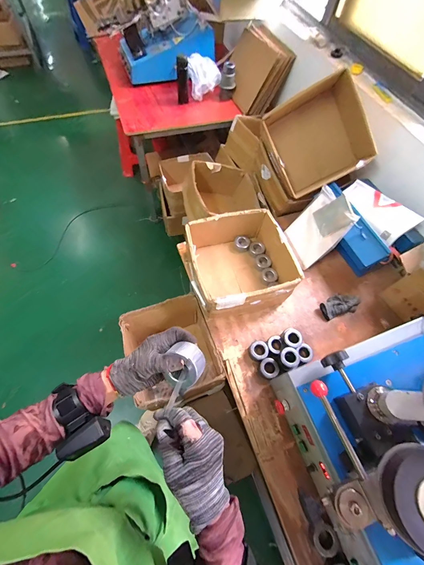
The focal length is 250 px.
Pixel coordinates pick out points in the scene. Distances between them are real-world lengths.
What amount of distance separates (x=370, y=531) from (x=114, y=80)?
237.3cm

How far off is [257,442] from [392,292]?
2.331ft

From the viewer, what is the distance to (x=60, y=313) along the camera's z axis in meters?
1.567

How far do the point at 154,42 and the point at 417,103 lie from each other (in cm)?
144.5

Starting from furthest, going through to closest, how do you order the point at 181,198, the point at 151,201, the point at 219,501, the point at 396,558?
the point at 151,201 > the point at 181,198 > the point at 396,558 > the point at 219,501

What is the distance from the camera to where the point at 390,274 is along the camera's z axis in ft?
3.315

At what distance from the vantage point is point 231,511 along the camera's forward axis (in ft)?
0.977

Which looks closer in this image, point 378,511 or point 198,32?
point 378,511

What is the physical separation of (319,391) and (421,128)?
3.183 feet

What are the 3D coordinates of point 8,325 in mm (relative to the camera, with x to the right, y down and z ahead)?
(-1198, 256, 1488)

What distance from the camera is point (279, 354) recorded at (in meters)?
0.810

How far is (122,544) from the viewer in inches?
11.48

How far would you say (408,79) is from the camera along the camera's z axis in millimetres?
909

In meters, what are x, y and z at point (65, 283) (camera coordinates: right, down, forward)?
(-0.965, 0.004, 1.663)

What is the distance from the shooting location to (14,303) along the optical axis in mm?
1563

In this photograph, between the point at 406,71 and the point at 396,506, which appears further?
the point at 406,71

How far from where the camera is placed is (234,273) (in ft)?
3.293

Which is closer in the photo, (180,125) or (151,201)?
(180,125)

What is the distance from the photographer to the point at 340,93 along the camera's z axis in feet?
2.942

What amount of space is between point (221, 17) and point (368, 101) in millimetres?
963

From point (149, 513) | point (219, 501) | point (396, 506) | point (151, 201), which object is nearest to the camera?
point (219, 501)

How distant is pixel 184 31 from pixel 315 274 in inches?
61.07

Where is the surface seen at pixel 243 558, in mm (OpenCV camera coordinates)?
(35, 311, 285)
